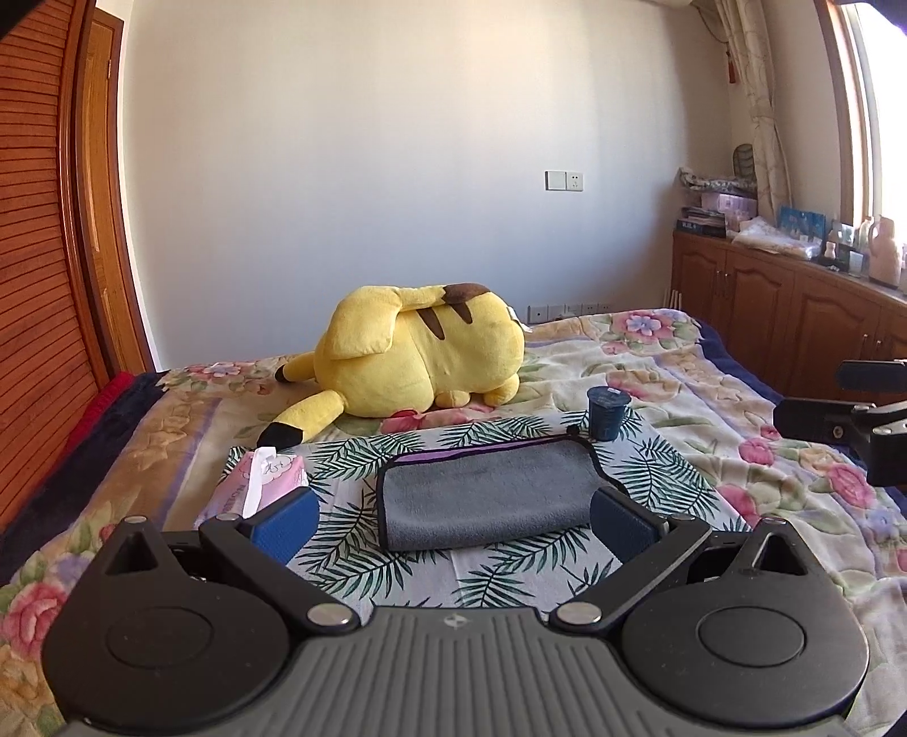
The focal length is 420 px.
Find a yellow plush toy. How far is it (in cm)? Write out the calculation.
Location: (420, 358)
Edges: (373, 285), (397, 415)
Span in pixels = sqrt((397 - 373)**2 + (415 - 285)**2) = 132 px
Real span ~ 23.1 cm
Depth = focal length * real span / span in pixels = 420 * 23.1 / 132 = 73.5 cm
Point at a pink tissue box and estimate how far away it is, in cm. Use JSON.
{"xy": [261, 482], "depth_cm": 45.3}
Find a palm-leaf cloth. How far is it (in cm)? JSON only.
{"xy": [352, 562], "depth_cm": 41.8}
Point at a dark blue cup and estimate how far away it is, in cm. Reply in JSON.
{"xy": [607, 414], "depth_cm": 59.4}
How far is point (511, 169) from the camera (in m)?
1.53
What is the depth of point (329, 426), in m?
0.70
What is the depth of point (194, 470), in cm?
56.9
